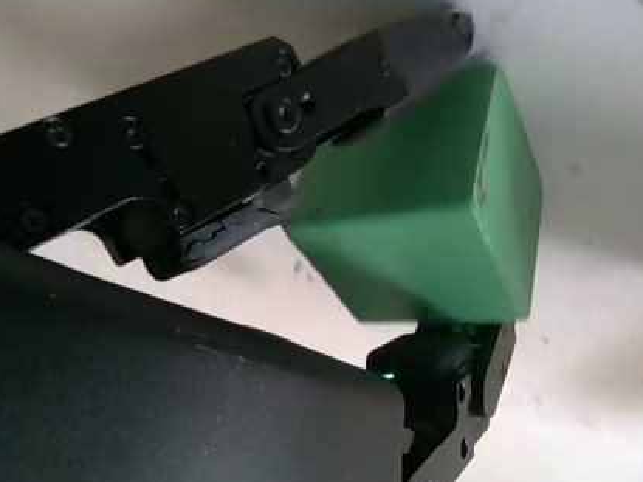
<question>Q: distance between the surface at <335, 335> and the surface at <284, 160>? (Unit: centimetres)</question>
<answer>20.0</answer>
<question>Is the surface at <335, 335> in excess of 40 centimeters from the lens? Return a boolean.</question>
<answer>false</answer>
<question>Could you estimate how far the surface at <48, 56> is from the camera? (Unit: centimetres)</question>
<answer>19.5</answer>
<question>Between the surface at <629, 262> and the surface at <557, 28>, how far is it? (Unit: centimetres)</question>
<answer>8.9</answer>
<question>At what distance from the camera does the surface at <629, 262> appear? (Unit: centimetres)</question>
<answer>18.9</answer>
<question>What is the direct line distance between the surface at <550, 454> and the surface at <48, 56>? (Unit: centimetres)</question>
<answer>30.2</answer>
